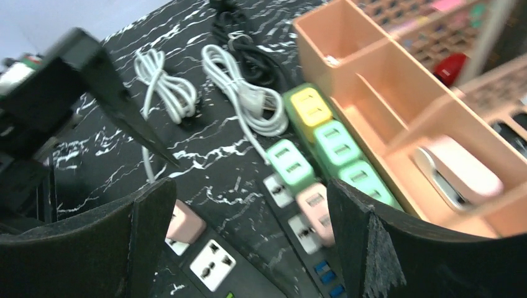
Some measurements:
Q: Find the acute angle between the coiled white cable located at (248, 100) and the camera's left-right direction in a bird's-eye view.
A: 60°
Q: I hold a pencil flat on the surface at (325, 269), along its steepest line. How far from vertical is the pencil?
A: 89°
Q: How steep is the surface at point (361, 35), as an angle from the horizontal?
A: 88°
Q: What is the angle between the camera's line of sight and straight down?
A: 31°
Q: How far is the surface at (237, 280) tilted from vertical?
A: 89°
